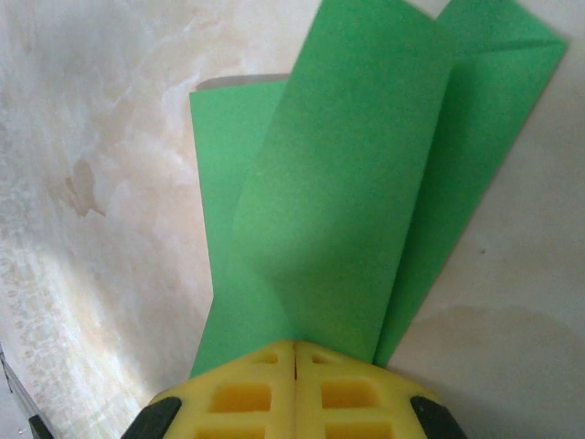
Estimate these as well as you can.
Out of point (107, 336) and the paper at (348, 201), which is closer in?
It's the paper at (348, 201).
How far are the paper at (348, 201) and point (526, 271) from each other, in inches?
~1.2 in
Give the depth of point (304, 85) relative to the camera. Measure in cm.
Its depth is about 6.8 cm.
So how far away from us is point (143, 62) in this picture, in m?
Depth: 0.111 m.
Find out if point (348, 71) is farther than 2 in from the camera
yes
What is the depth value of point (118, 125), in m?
Estimated at 0.132 m.
